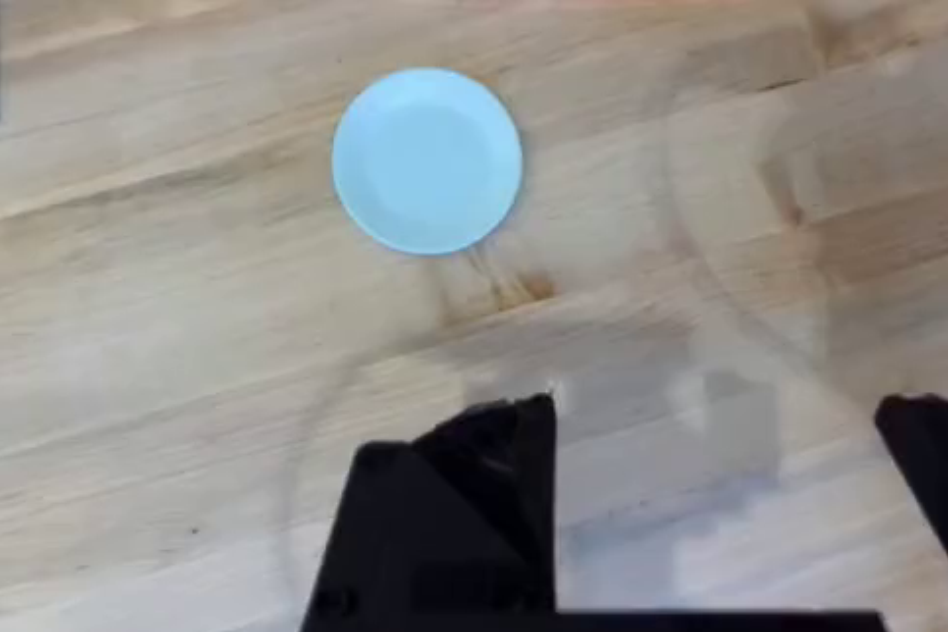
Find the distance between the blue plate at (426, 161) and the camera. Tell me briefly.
Along the camera's viewing axis, the blue plate at (426, 161) is 44 centimetres out.
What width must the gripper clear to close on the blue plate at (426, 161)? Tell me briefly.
To fit around the blue plate at (426, 161), the fingers should spread 12 centimetres.
